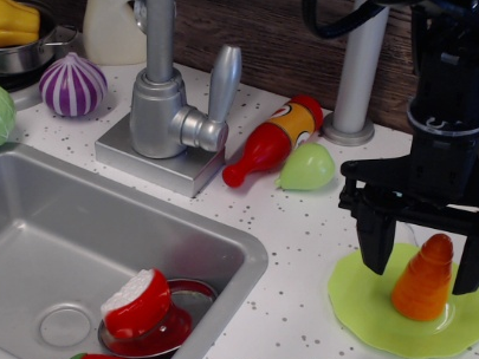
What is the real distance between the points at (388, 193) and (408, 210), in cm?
1.7
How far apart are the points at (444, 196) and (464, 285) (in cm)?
6.1
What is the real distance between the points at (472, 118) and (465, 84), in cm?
2.0
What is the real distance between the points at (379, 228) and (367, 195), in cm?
2.0
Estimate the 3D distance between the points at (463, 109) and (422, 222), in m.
0.08
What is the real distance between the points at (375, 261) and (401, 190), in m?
0.06
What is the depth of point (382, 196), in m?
0.40
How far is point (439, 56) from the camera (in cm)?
32.5
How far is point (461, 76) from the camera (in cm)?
32.3
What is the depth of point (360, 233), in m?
0.41
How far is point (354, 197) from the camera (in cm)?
40.8
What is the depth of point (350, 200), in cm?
41.0
